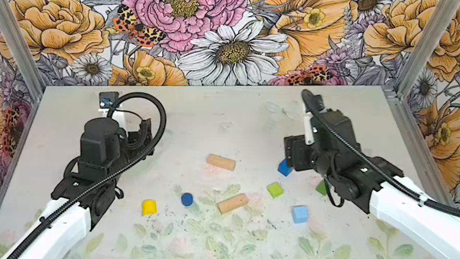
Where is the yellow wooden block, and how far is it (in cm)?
(149, 206), 96.0 cm
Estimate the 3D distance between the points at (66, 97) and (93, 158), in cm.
66.7
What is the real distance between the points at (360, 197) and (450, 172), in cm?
63.2
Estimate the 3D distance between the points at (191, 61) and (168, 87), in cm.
11.7
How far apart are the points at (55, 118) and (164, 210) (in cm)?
45.5
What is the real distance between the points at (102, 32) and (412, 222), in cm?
90.8
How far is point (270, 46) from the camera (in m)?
1.15
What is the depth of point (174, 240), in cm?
91.6
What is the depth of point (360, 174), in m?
0.59
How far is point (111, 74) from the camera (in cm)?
122.0
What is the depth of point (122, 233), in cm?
91.8
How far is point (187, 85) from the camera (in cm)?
125.3
